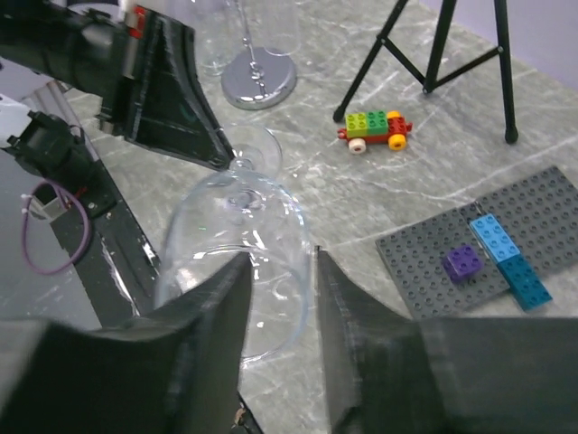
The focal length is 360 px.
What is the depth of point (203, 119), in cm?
29.0
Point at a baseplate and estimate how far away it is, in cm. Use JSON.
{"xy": [412, 252], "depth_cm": 48.7}
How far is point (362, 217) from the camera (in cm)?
54.1
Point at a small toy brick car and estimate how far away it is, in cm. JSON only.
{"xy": [372, 127], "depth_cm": 55.3}
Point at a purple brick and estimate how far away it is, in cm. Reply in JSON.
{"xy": [462, 262], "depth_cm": 43.3}
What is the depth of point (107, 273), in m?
0.56
